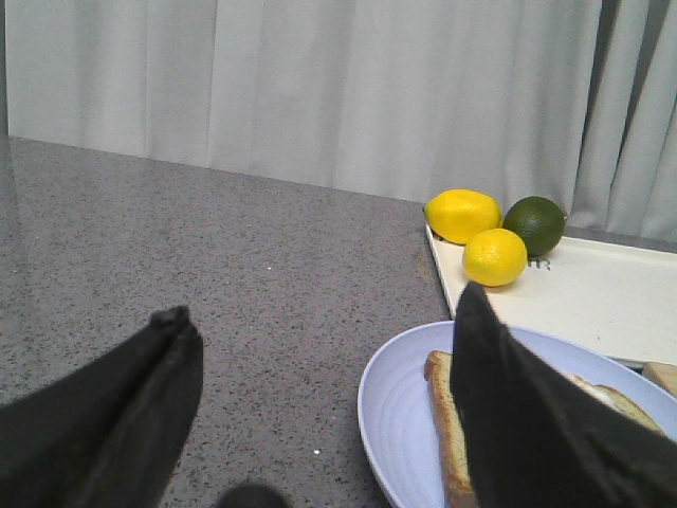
lens-to-toast at (x=444, y=423) distance = 31.1 centimeters
the surface at (x=130, y=153) distance from lens = 75.3 centimeters
larger camera distance the surface at (x=197, y=38) or the surface at (x=179, y=418) = the surface at (x=197, y=38)
viewer distance to the surface at (x=289, y=122) = 72.3 centimeters
